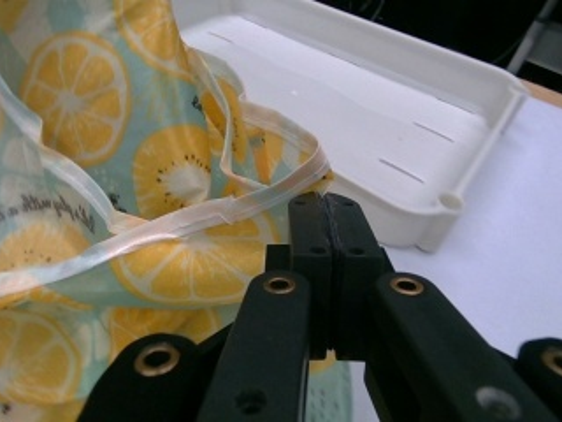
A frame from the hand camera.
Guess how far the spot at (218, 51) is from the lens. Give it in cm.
About 36.7 cm from the camera.
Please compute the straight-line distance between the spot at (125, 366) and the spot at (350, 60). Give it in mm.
It's about 375 mm.
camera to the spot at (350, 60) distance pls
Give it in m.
It's about 0.376 m away.
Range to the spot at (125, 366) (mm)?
I'd say 57 mm.
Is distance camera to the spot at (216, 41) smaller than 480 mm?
yes
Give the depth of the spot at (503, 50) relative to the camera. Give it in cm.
Around 162.8 cm.
